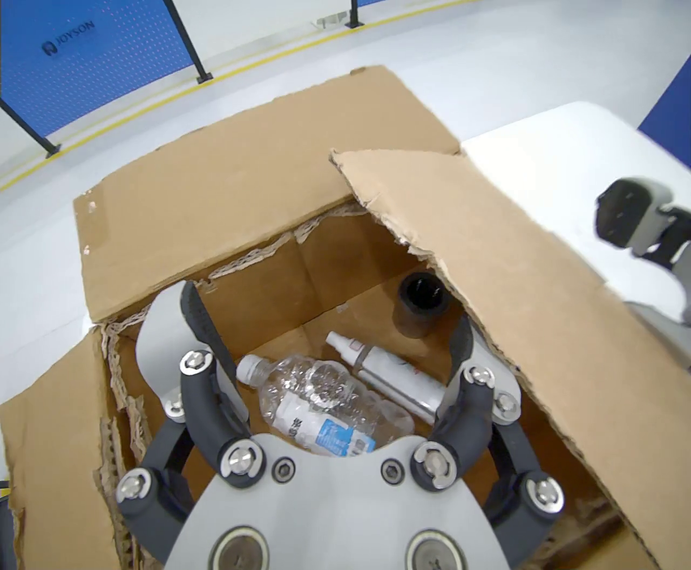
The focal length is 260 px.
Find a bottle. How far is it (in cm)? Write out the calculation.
Position in the image: (387, 373)
Endpoints: (375, 388), (396, 355)
Size in pixels = √((396 − 375)² + (388 − 355)²) = 39 px
Real size ≈ 3.7 cm
Depth = focal length × real size ÷ size in pixels = 260 × 3.7 ÷ 39 = 24.7 cm
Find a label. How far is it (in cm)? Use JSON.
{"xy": [298, 418], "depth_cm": 20.8}
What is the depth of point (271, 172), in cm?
20.3
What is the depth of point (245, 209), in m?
0.192
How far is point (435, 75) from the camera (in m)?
1.713
